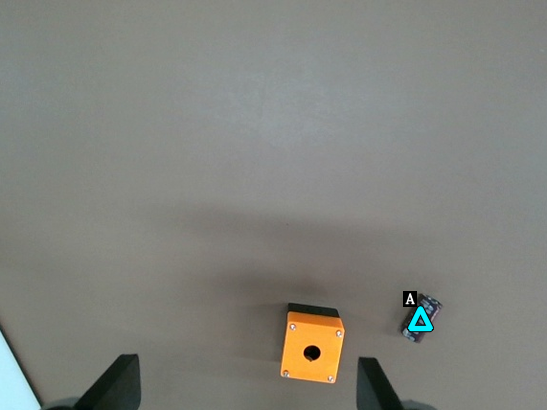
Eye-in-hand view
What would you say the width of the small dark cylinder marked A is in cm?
3.0
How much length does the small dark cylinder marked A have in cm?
6.5
